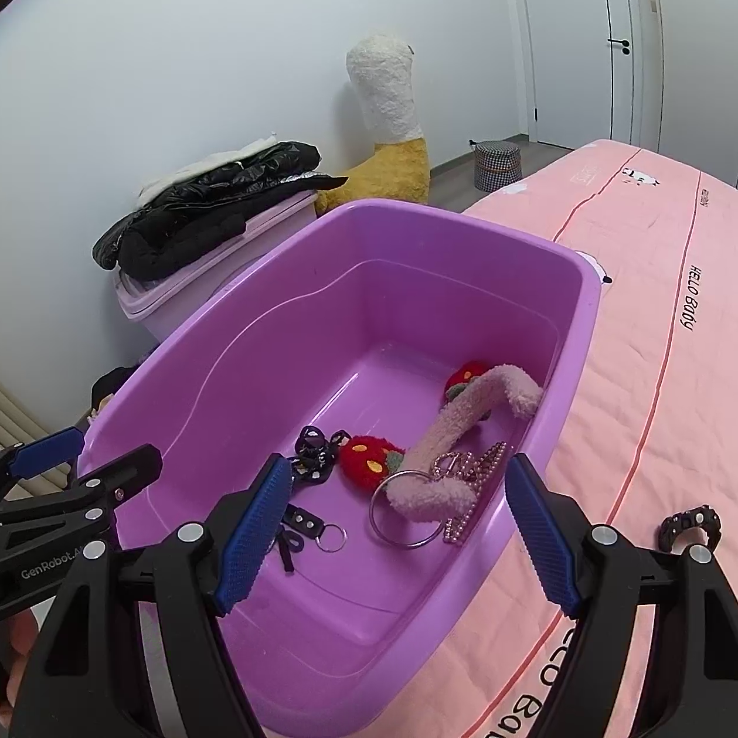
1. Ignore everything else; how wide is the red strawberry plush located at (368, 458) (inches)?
Roughly 2.0 in.
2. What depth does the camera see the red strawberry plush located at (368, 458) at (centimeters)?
I'd estimate 32.3 cm.
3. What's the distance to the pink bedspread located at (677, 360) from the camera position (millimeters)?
Depth: 376 mm.
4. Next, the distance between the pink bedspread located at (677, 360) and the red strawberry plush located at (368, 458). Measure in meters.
Just about 0.416 m.
